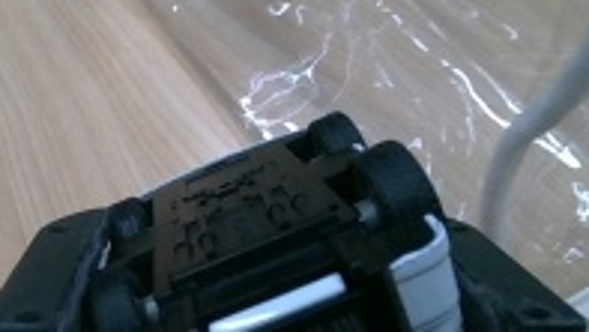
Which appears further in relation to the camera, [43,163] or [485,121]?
[485,121]

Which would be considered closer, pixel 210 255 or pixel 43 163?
pixel 210 255

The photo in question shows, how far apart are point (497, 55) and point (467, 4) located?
34mm

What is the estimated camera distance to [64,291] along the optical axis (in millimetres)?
74

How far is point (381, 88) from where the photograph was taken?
25.5cm

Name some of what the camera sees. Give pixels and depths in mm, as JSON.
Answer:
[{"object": "toy car", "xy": [270, 303], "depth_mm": 71}]

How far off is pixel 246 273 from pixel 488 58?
22.2cm

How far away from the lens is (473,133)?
0.802 feet

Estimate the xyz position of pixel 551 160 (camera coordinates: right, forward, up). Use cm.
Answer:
(8.7, 23.9, 0.1)

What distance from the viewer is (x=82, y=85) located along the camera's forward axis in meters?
0.24

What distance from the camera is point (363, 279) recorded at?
71mm

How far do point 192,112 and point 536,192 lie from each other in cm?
12.0

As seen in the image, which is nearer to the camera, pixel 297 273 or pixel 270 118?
pixel 297 273

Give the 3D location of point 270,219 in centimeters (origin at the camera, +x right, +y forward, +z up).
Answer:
(-0.3, 8.1, -0.7)

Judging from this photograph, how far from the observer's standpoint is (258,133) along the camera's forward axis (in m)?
0.23

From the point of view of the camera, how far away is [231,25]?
10.72 inches

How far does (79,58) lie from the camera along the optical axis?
0.25m

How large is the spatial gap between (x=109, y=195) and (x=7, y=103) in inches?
2.40
